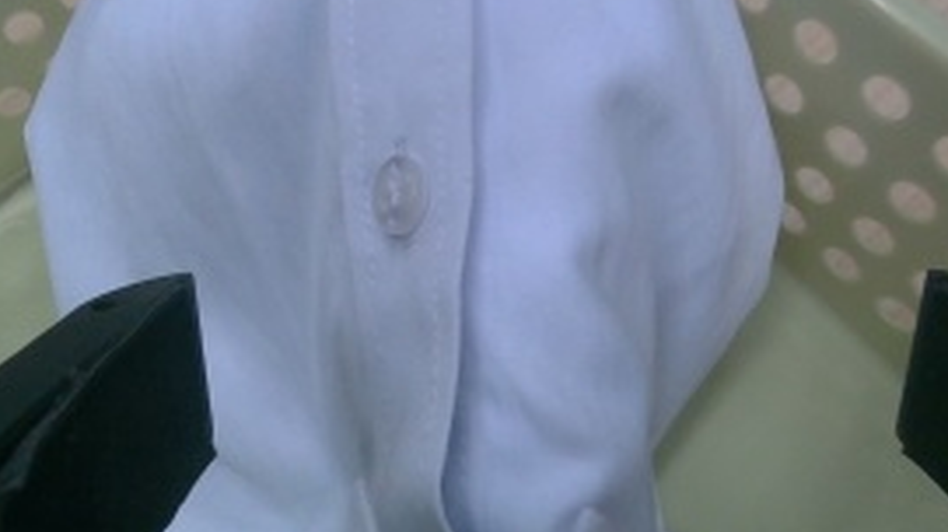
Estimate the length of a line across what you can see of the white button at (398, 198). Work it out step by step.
True span ≈ 1.1 cm
Endpoints: (398, 155), (398, 236)
Span in the image = 236 - 155 = 81 px
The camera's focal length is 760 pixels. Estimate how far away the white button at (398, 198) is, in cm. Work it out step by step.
Depth = focal length × true span / span in the image = 760 × 1.1 / 81 = 10.3 cm
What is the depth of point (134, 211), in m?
0.153
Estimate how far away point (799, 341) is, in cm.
17.8
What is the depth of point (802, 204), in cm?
16.1
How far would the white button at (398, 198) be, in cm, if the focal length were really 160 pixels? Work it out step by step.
Depth = focal length × true span / span in the image = 160 × 1.1 / 81 = 2.2 cm
